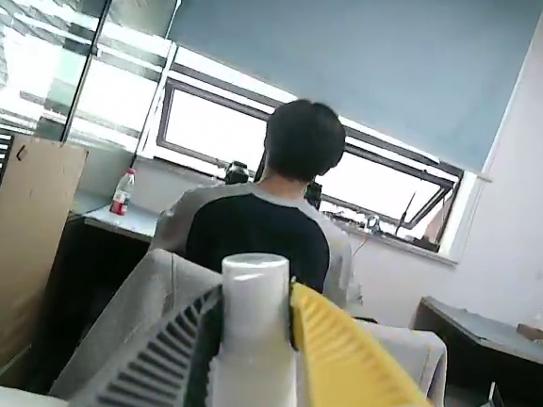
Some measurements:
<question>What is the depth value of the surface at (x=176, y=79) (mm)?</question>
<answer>2132</answer>
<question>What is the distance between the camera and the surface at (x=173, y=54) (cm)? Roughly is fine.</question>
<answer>213</answer>
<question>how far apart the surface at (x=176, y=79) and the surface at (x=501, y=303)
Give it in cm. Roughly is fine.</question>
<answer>206</answer>
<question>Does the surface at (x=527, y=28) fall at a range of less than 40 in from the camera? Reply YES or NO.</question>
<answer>NO</answer>
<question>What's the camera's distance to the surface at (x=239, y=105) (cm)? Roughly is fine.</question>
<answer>217</answer>
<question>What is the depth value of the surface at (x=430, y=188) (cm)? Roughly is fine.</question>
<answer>223</answer>
